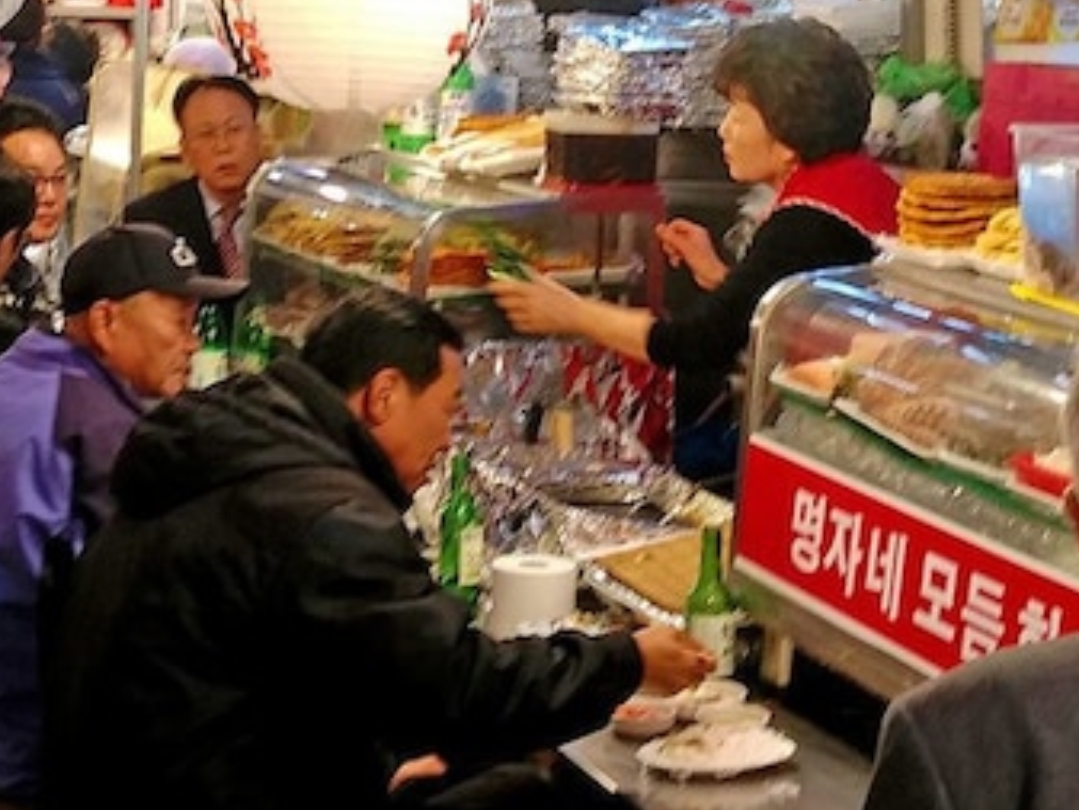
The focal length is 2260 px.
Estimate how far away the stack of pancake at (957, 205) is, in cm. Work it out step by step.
Edges: (897, 204), (1015, 204)
Physical size ≈ 25.1 cm
Size in the image = 1015 − 897 = 118 px
Depth = focal length × physical size / size in the image = 2260 × 25.1 / 118 = 480.7 cm
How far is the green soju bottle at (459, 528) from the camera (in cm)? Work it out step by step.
Edges: (470, 450), (457, 595)
Physical size ≈ 33.5 cm
Size in the image = √((470 − 457)² + (595 − 450)²) = 146 px
Depth = focal length × physical size / size in the image = 2260 × 33.5 / 146 = 518.6 cm
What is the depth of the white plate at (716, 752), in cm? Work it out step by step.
Edges: (636, 754), (798, 750)
Physical size ≈ 28.6 cm
Size in the image = √((798 − 636)² + (754 − 750)²) = 162 px
Depth = focal length × physical size / size in the image = 2260 × 28.6 / 162 = 399.0 cm
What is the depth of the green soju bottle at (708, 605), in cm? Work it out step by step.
Edges: (725, 522), (707, 651)
Physical size ≈ 26.1 cm
Size in the image = √((725 − 707)² + (651 − 522)²) = 130 px
Depth = focal length × physical size / size in the image = 2260 × 26.1 / 130 = 453.7 cm
